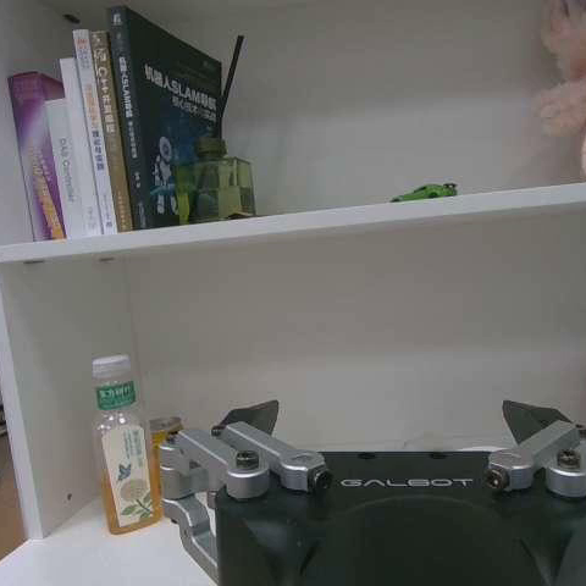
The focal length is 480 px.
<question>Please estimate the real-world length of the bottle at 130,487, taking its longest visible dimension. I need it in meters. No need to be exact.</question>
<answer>Approximately 0.21 m</answer>
